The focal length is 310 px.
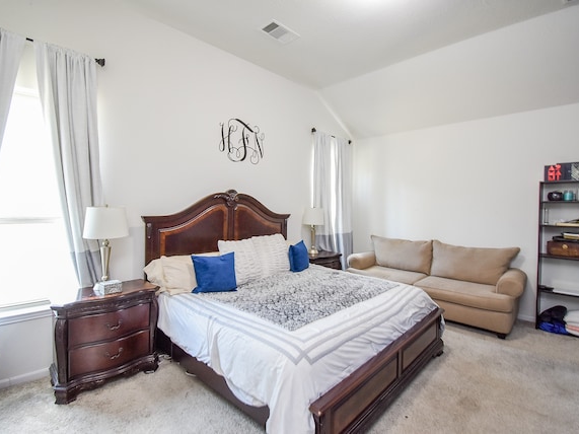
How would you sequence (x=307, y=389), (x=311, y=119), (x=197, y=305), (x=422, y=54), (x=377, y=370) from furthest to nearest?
(x=311, y=119) > (x=422, y=54) > (x=197, y=305) > (x=377, y=370) > (x=307, y=389)

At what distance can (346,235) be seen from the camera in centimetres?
508

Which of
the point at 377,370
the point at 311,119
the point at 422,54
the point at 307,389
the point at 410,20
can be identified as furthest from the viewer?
the point at 311,119

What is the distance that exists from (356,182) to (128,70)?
384 cm

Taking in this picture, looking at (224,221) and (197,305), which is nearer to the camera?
(197,305)

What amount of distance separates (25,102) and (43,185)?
662 mm

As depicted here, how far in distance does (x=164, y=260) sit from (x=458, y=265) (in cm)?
353

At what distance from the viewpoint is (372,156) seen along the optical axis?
521 cm

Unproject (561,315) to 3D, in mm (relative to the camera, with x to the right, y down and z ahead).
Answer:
(3017, 1097, 3441)

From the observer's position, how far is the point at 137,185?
9.41 feet

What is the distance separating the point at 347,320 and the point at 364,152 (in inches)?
153

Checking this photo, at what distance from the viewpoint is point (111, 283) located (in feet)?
7.69

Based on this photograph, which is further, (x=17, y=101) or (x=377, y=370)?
(x=17, y=101)

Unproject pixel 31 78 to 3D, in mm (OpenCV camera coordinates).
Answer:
(-2038, -1096, 2387)

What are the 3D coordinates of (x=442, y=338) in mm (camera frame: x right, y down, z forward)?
(1616, 1278, 3252)

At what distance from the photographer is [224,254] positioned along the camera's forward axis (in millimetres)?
2991

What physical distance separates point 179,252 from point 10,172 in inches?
58.0

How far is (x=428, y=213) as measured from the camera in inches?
181

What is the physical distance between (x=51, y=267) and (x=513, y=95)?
5105 mm

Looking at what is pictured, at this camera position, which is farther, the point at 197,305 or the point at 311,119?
the point at 311,119

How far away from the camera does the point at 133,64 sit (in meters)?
2.83

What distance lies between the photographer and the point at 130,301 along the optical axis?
2.37m

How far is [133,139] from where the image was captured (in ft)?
9.29
